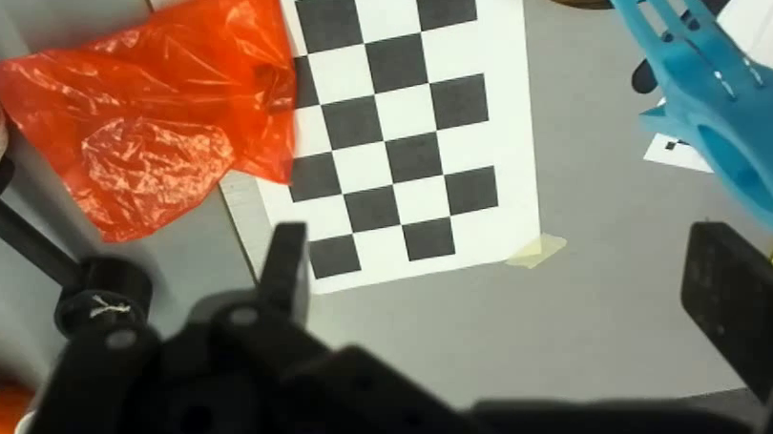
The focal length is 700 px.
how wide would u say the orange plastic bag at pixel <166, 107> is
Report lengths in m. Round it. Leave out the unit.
0.18
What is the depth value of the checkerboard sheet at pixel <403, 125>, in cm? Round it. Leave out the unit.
52
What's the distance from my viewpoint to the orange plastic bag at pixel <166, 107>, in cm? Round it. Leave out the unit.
48
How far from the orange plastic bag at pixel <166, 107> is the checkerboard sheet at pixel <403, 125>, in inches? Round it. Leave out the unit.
7
